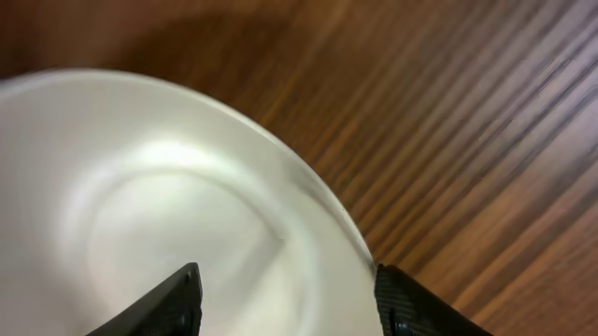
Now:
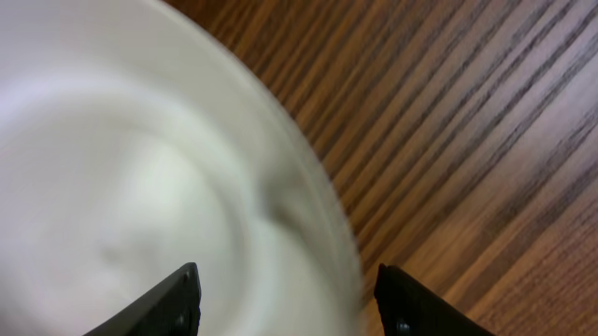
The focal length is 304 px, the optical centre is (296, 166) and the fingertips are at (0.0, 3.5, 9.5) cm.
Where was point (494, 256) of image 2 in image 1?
[510, 259]
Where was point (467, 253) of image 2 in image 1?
[485, 255]
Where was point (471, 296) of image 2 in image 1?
[487, 293]
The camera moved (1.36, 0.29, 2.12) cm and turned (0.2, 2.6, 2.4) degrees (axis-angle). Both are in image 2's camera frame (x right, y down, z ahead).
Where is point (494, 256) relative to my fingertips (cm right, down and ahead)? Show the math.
Same point in image 1: (510, 259)
Lens distortion: small
Corrected for the turn = (510, 259) rotated by (-0.2, -2.6, -2.4) degrees = (494, 249)
Parallax in y = 249 − 256 = -7 px, too small to triangulate
Depth ≈ 12.3 cm
Right of the camera = (x − centre x) × depth / focal length = (494 − 296) × 12.3 / 304 = 8.0 cm
Down from the camera = (y − centre y) × depth / focal length = (256 − 166) × 12.3 / 304 = 3.6 cm
Offset = (right, down, depth) − fingertips = (8.0, 3.6, 12.3) − (0.0, 3.5, 9.5) = (8.0, 0.1, 2.8) cm
Would closing now pinch that exact spot? no
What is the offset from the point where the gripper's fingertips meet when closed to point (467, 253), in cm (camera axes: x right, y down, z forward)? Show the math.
Same point in image 1: (485, 255)
Lens distortion: small
Corrected for the turn = (485, 255) rotated by (-0.2, -2.6, -2.4) degrees = (470, 246)
Parallax in y = 246 − 253 = -7 px, too small to triangulate
Depth ≈ 12.3 cm
Right of the camera = (x − centre x) × depth / focal length = (467 − 296) × 12.3 / 304 = 6.9 cm
Down from the camera = (y − centre y) × depth / focal length = (253 − 166) × 12.3 / 304 = 3.5 cm
Offset = (right, down, depth) − fingertips = (6.9, 3.5, 12.3) − (0.0, 3.5, 9.5) = (6.9, 0.0, 2.8) cm
Would closing now pinch that exact spot? no
